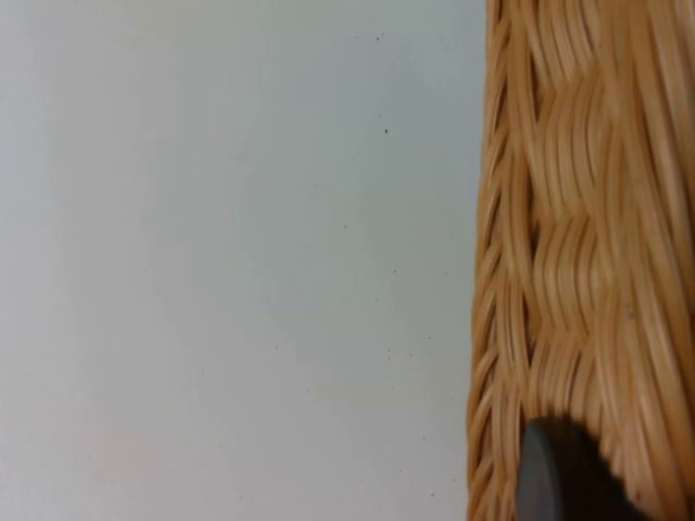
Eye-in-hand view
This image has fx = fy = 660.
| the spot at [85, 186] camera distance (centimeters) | 24.1 |
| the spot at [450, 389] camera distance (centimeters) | 26.3 |
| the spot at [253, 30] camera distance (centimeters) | 27.0 |
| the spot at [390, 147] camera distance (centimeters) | 27.7 |
